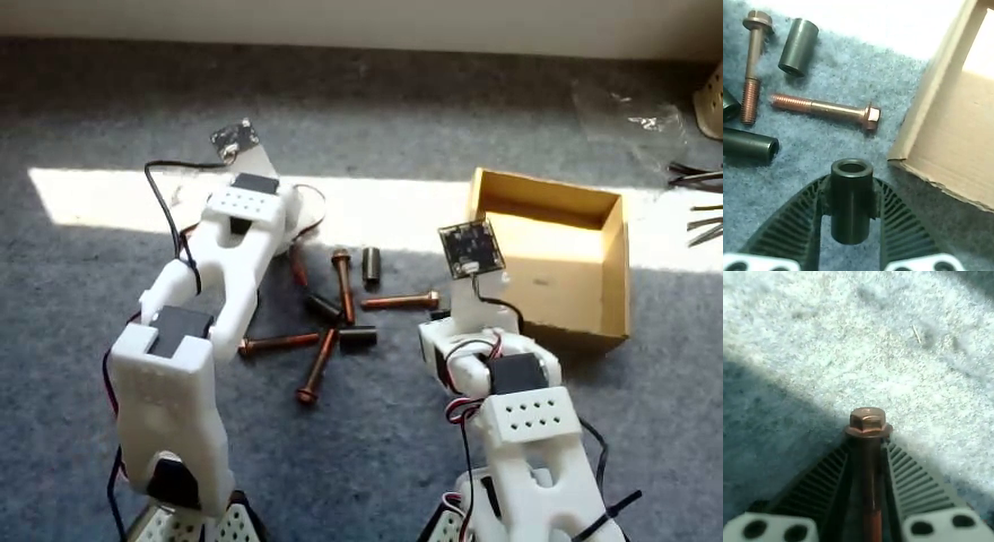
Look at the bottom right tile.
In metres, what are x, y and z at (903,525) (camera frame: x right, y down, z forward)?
(0.013, 0.034, 0.072)

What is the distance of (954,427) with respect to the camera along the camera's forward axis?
125 millimetres

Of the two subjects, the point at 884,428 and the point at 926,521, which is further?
the point at 884,428

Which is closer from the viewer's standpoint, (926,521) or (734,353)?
(926,521)

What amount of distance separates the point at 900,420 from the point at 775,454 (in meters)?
0.060

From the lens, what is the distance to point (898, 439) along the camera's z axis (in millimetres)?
123

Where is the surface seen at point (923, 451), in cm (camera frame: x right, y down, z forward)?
(3.3, 2.2, 12.6)

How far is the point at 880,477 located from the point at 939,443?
35mm

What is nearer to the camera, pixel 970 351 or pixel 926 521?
pixel 926 521

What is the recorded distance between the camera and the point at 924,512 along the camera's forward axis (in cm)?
7.8

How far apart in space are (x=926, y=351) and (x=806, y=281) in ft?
0.193

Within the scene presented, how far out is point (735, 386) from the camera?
111 millimetres

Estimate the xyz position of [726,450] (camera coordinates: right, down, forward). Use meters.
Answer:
(-0.059, 0.020, 0.117)

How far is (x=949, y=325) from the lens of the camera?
11.3cm

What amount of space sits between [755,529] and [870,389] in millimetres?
69

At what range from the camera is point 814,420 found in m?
0.118

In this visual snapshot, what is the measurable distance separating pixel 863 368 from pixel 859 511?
0.071 metres

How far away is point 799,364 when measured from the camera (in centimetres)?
11.1

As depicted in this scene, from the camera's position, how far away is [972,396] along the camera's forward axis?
12.2 cm

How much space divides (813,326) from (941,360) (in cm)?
5.9

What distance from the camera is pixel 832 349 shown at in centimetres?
11.1
